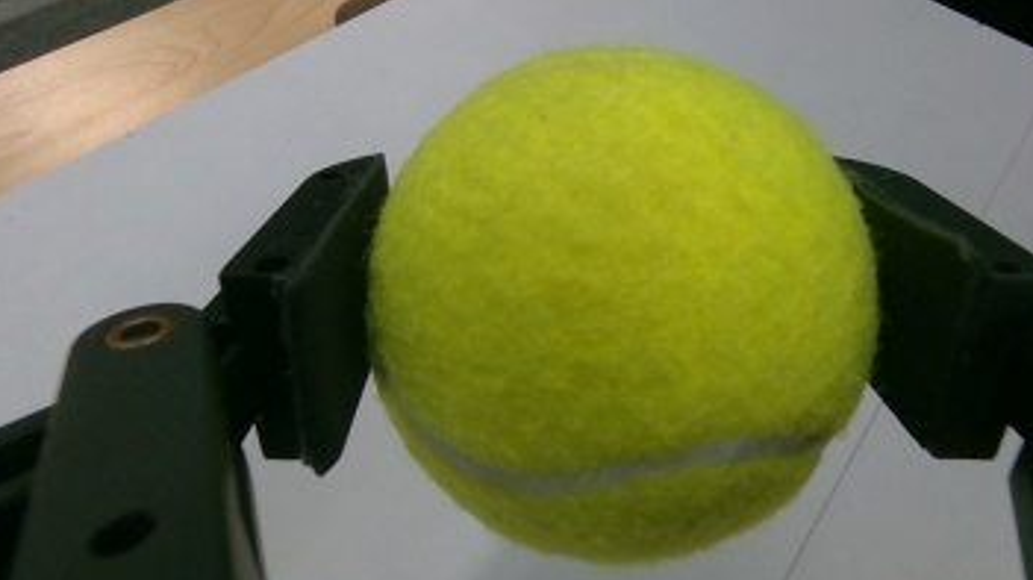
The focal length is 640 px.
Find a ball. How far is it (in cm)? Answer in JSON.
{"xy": [622, 301], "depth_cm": 7.0}
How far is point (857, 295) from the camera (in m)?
0.081
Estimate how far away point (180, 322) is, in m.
0.075
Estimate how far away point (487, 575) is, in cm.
18.5
